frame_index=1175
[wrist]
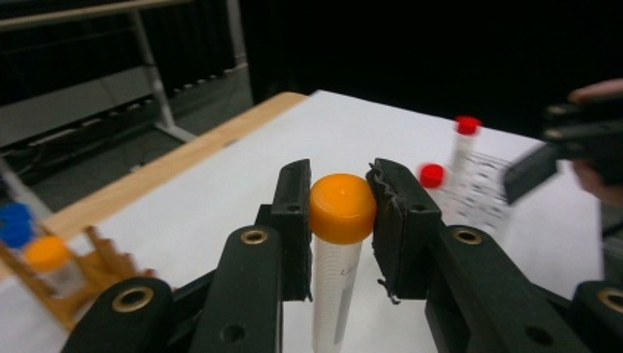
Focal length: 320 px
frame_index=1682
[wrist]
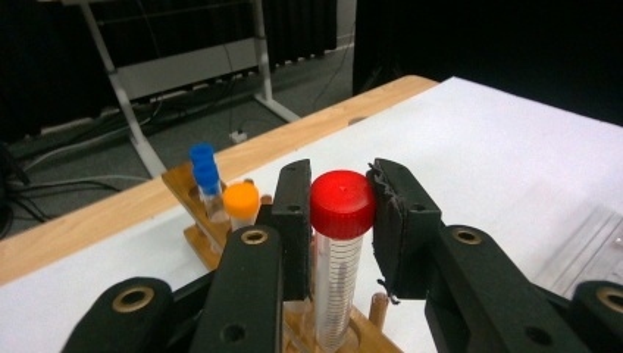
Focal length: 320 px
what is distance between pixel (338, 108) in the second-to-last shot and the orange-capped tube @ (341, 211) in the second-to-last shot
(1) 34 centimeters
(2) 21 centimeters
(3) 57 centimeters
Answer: (3)
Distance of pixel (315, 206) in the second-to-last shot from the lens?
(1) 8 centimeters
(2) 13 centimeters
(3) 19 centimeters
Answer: (1)
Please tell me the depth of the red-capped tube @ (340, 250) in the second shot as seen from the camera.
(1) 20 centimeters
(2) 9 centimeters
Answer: (2)
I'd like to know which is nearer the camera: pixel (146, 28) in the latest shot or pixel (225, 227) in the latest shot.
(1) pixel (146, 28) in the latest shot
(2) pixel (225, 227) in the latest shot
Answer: (2)
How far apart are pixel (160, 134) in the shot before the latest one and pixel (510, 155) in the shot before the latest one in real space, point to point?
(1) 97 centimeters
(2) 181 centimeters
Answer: (2)
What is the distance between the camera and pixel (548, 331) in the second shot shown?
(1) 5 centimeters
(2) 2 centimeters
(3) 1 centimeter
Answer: (1)
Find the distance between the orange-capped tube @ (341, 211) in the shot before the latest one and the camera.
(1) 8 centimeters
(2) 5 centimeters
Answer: (1)
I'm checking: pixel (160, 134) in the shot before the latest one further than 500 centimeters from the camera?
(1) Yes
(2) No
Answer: (2)
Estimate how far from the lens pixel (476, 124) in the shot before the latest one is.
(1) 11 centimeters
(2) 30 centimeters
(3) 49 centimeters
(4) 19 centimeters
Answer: (2)
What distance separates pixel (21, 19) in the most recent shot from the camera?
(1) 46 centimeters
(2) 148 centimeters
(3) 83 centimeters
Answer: (2)
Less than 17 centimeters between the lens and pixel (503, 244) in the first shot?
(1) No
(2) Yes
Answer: (1)
